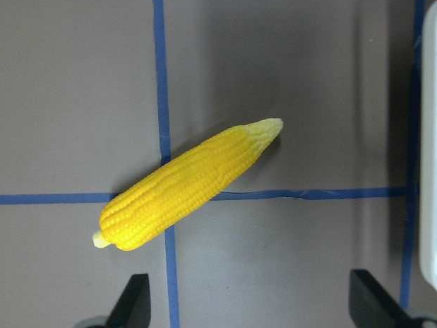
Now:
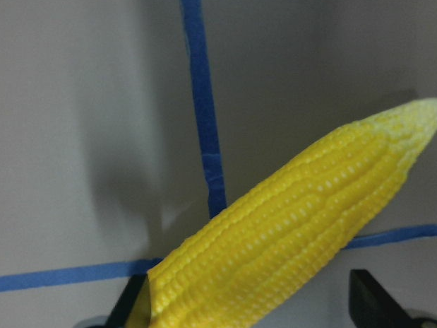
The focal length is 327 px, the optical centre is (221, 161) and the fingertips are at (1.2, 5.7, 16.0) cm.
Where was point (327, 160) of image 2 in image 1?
[218, 141]
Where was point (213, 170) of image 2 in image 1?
[165, 145]
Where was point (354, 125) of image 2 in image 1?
[236, 126]
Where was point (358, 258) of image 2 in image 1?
[243, 205]
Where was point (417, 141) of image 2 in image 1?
[264, 137]
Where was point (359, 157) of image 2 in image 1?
[232, 140]
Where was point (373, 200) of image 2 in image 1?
[237, 161]
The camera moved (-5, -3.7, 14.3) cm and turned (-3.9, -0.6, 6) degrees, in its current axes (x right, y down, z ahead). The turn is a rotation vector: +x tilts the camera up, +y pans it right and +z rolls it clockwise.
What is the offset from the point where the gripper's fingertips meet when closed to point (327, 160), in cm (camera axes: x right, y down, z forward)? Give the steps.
In image 1: (218, 141)
Lens distortion: small
Corrected for the turn = (218, 141) rotated by (3.9, 0.6, -6) degrees = (218, 119)
Parallax in x = 218 - 327 = -109 px
Pixels from centre = 218 - 221 = -3 px
Depth = (focal length * move right - pixels from centre * move ahead) / parallax = (327 * (-5) - (-3) * 14.3) / (-109) = (-1635 - (-42.9)) / (-109) = -1592.1 / (-109) = 14.6 cm
Right of the camera = (x - centre x) * depth / focal length = (327 - 221) * 14.6 / 327 = 4.7 cm
Down from the camera = (y - centre y) * depth / focal length = (160 - 161) * 14.6 / 327 = 0.0 cm
From the fingertips = (right, down, depth) - fingertips = (4.7, 0.0, 14.6) - (1.2, 5.7, 16.0) = (3.5, -5.7, -1.4) cm
Would the fingertips close on that exact spot? no
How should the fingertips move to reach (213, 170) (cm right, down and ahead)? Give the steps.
In image 1: (165, 145)
Lens distortion: small
Corrected for the turn = (165, 145) rotated by (3.9, 0.6, -6) degrees = (166, 128)
Parallax in x = 166 - 213 = -47 px
Pixels from centre = 166 - 221 = -55 px
Depth = (focal length * move right - pixels from centre * move ahead) / parallax = (327 * (-5) - (-55) * 14.3) / (-47) = (-1635 - (-786.5)) / (-47) = -848.5 / (-47) = 18.1 cm
Right of the camera = (x - centre x) * depth / focal length = (213 - 221) * 18.1 / 327 = -0.4 cm
Down from the camera = (y - centre y) * depth / focal length = (170 - 161) * 18.1 / 327 = 0.5 cm
From the fingertips = (right, down, depth) - fingertips = (-0.4, 0.5, 18.1) - (1.2, 5.7, 16.0) = (-1.6, -5.2, 2.1) cm
Would the fingertips close on that exact spot? no
